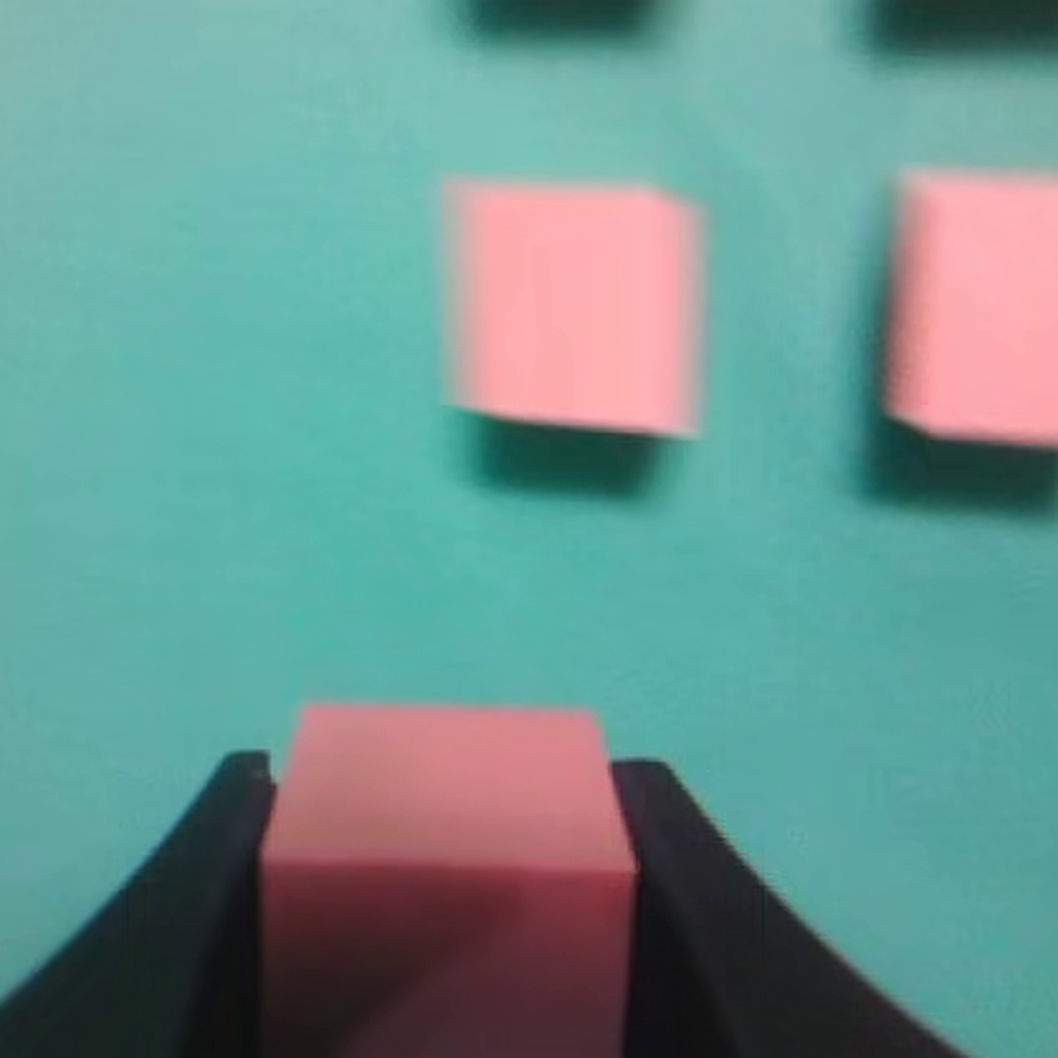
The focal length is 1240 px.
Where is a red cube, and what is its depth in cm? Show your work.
Location: (444, 894)
Endpoints: (261, 920), (631, 920)
Size in pixels = 631 - 261 = 370 px
True size: about 2.9 cm
Depth = focal length * true size / size in pixels = 1240 * 2.9 / 370 = 9.7 cm
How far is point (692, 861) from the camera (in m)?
0.10
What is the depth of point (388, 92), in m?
0.19
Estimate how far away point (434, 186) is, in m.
0.19
